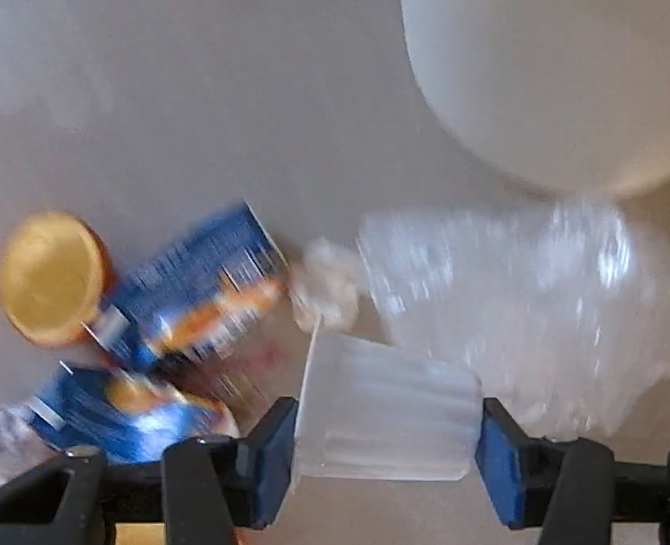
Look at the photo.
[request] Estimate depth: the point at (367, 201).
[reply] approx. 35.1 centimetres
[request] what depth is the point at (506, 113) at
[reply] approx. 25.3 centimetres
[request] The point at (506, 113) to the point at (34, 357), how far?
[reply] approx. 31.6 centimetres
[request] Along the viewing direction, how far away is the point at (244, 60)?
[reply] approx. 38.5 centimetres
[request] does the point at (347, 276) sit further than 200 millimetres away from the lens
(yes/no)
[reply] yes
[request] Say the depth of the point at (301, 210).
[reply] approx. 35.5 centimetres
